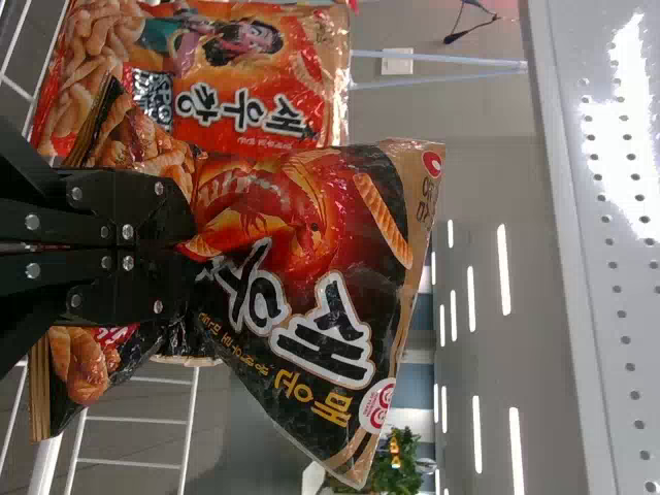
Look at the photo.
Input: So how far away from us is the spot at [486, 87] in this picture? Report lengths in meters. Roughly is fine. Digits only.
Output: 1.43
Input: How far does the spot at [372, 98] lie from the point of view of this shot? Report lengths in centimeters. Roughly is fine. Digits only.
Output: 148
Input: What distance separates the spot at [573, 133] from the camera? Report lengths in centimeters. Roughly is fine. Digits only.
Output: 30
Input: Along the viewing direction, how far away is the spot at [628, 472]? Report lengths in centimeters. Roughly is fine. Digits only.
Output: 23
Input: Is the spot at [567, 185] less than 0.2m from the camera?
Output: No
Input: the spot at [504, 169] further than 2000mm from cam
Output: No
